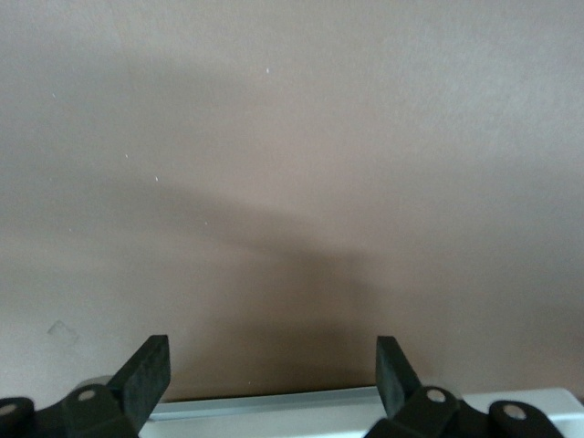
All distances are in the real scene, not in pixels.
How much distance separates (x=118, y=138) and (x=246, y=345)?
19.6 centimetres

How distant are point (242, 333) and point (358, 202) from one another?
151 millimetres

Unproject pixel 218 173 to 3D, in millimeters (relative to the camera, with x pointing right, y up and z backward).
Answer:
(-54, 35, -252)

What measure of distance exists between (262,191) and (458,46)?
0.513 ft

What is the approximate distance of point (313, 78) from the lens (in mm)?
226

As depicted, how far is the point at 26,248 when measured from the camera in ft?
0.92

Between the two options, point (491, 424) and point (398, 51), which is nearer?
point (491, 424)

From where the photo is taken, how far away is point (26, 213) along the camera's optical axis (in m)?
0.27

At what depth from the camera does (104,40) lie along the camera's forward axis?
221 millimetres

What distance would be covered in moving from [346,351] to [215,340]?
0.376 ft

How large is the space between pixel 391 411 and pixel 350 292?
158mm

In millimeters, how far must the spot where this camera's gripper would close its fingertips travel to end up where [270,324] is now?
139

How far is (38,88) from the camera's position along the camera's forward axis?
0.23 m

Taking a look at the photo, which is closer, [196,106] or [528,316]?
[196,106]

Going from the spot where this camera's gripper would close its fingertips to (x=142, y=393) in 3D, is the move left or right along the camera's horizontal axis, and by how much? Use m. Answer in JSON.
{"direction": "left", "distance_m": 0.044}

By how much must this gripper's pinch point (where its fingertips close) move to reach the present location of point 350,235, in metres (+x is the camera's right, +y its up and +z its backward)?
(0.052, 0.052, -0.103)

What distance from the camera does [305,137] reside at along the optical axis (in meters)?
0.24

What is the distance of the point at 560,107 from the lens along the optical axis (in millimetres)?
228

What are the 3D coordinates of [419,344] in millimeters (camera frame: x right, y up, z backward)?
(108, -105, -305)

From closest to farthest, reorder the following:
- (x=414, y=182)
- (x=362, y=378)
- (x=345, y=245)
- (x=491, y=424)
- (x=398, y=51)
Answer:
(x=491, y=424) < (x=398, y=51) < (x=414, y=182) < (x=345, y=245) < (x=362, y=378)

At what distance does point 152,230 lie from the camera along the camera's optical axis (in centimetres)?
27.0

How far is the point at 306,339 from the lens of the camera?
306 mm

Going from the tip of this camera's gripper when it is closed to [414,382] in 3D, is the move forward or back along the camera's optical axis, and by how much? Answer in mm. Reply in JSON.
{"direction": "back", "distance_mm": 48}

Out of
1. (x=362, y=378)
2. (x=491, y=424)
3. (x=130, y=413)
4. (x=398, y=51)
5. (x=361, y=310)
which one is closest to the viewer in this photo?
(x=491, y=424)

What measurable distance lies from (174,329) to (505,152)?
0.959 ft

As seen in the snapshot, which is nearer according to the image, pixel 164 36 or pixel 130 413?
pixel 130 413

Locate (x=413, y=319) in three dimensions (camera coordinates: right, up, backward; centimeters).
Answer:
(9.9, -8.1, -29.5)
